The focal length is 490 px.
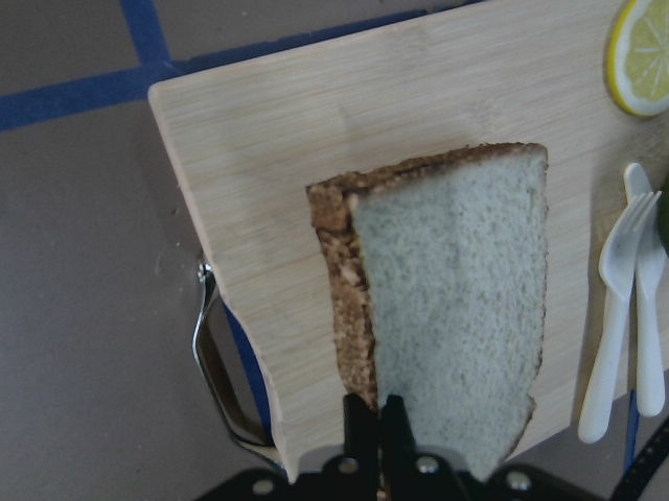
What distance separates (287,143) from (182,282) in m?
0.07

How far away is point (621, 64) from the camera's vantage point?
21.8 cm

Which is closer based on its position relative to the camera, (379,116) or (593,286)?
(379,116)

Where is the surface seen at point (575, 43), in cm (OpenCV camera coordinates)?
(10.3, -9.0, 21.0)

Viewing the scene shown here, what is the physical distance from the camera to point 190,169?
0.555 feet

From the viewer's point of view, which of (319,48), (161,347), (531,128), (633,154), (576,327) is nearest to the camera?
(319,48)

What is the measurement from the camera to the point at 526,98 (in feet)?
0.69

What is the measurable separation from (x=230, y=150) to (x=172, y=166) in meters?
0.02

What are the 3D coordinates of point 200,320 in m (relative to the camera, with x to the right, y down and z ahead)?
(-0.055, 0.028, 0.194)

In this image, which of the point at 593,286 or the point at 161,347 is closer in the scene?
the point at 161,347

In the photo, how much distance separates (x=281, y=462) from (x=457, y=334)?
113 mm

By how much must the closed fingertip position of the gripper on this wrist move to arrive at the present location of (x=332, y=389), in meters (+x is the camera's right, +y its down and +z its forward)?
(-0.013, 0.005, 0.059)

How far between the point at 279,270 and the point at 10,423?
0.379 ft

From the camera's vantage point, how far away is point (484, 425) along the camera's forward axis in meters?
0.19

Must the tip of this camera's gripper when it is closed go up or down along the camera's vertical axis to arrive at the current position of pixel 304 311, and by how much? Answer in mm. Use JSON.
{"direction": "up", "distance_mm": 32}

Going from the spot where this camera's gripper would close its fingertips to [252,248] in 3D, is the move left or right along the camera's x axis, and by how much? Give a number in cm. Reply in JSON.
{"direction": "left", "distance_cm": 4.4}

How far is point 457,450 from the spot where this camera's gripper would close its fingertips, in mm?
41

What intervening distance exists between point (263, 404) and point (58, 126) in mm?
139

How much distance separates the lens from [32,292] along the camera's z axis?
170mm

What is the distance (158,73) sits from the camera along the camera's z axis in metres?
0.16

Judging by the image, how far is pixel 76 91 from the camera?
15.6 cm

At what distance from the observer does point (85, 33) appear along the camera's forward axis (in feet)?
0.50

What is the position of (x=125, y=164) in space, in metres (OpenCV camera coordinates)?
(-0.073, -0.030, 0.169)

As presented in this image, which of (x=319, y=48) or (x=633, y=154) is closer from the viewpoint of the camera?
(x=319, y=48)

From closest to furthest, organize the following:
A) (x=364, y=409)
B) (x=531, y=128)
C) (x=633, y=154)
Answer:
(x=364, y=409)
(x=531, y=128)
(x=633, y=154)

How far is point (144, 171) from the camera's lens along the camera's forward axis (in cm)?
17.1

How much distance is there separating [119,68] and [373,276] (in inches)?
4.24
